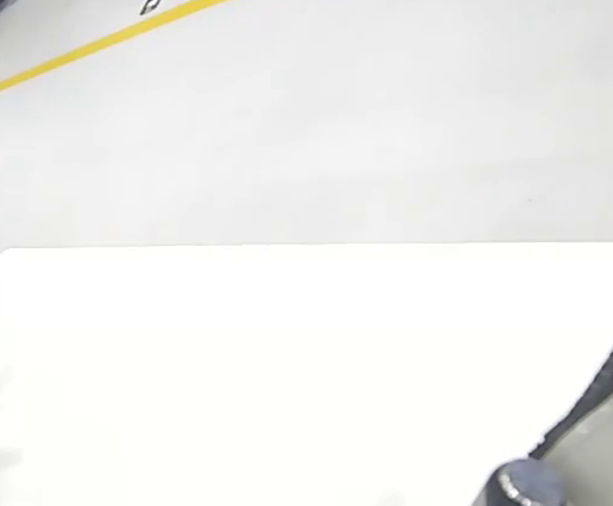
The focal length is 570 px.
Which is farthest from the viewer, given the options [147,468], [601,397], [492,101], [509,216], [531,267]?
[492,101]

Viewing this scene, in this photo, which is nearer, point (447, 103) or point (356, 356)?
point (356, 356)

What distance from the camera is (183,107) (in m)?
2.001

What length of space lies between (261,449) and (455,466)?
14.4cm

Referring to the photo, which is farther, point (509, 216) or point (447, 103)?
point (447, 103)

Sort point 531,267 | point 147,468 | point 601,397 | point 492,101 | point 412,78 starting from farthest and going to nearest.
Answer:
point 412,78
point 492,101
point 147,468
point 531,267
point 601,397

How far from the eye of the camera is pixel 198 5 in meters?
2.365

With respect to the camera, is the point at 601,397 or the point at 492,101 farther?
the point at 492,101

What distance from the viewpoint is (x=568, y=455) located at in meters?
0.081

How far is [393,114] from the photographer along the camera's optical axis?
4.825 ft

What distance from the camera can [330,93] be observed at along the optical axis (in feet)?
5.376

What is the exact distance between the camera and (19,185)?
2335 mm

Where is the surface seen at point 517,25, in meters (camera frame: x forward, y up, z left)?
(1.429, 0.537, -0.488)

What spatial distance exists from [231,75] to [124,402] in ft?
5.366

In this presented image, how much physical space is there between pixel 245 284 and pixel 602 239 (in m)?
0.780

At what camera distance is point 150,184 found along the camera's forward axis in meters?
1.849

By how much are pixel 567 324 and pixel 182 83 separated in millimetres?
1960

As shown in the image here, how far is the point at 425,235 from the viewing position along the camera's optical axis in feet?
4.019

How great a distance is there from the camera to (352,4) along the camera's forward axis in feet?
5.976

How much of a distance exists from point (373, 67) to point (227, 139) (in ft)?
1.580

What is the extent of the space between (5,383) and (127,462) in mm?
248

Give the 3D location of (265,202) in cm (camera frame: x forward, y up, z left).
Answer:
(153.0, 13.6, 12.5)

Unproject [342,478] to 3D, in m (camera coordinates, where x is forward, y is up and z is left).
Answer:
(0.371, -0.151, -0.022)
